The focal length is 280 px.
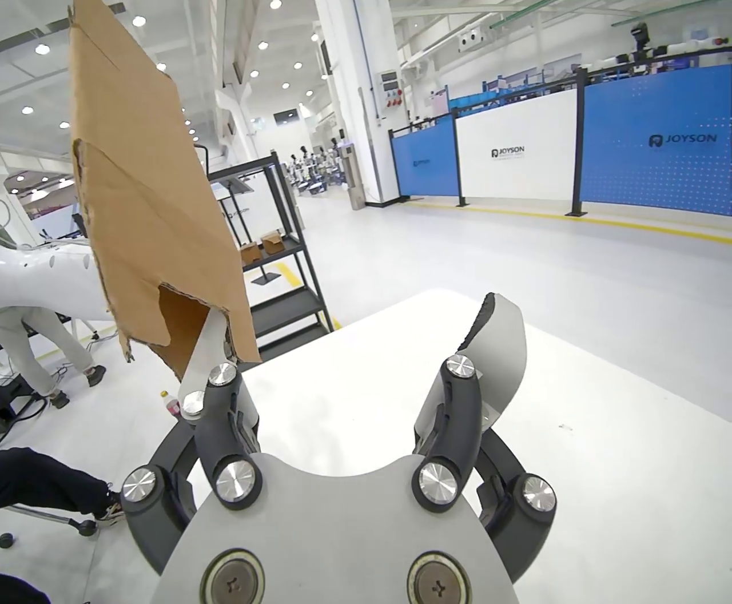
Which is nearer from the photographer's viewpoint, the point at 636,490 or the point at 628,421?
the point at 636,490

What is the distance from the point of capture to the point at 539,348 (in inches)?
16.23

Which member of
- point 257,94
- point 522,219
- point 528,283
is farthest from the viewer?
point 257,94

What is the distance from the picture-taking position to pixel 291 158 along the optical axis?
5.328m

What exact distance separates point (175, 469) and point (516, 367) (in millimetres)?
104

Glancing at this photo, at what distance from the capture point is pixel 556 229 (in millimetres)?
2345

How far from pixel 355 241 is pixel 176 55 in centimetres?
424.1

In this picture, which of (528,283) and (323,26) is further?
(323,26)

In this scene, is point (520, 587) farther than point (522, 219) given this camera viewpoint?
No

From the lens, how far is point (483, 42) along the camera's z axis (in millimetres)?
4112

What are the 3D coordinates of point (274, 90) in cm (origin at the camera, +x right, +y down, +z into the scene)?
(-141.7, -395.5, 509.0)

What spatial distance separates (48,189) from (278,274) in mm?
4867

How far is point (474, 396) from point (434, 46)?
250.56 inches

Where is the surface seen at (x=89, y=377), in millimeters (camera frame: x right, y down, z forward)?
(-2050, 618, 2137)

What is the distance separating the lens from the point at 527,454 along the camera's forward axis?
29.3cm

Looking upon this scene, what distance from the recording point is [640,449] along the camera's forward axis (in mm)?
259

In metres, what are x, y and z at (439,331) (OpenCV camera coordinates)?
(0.165, 0.063, 0.510)

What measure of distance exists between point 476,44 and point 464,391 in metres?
6.178

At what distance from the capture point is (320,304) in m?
1.427

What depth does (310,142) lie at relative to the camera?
211.72 inches

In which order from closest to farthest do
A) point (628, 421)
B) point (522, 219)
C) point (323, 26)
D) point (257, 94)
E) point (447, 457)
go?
point (447, 457) → point (628, 421) → point (522, 219) → point (323, 26) → point (257, 94)

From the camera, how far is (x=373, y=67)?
3431mm

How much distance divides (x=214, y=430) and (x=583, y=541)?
13.01 inches
